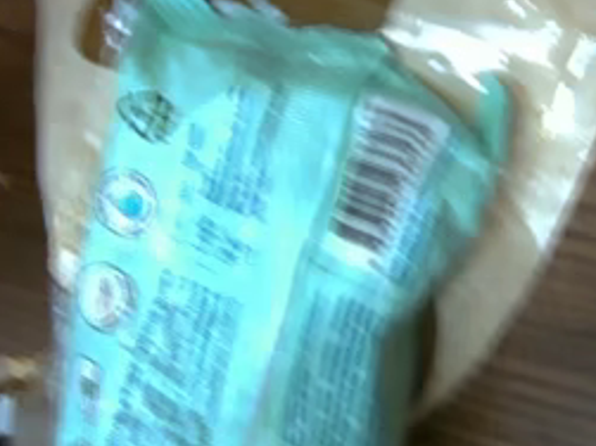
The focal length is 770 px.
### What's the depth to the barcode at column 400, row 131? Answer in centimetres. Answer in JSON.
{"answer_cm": 13.3}

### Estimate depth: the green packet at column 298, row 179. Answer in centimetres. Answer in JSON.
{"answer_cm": 13.7}

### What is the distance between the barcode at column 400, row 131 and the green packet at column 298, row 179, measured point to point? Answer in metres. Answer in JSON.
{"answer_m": 0.020}

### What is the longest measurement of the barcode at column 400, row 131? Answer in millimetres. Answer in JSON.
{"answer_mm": 26}

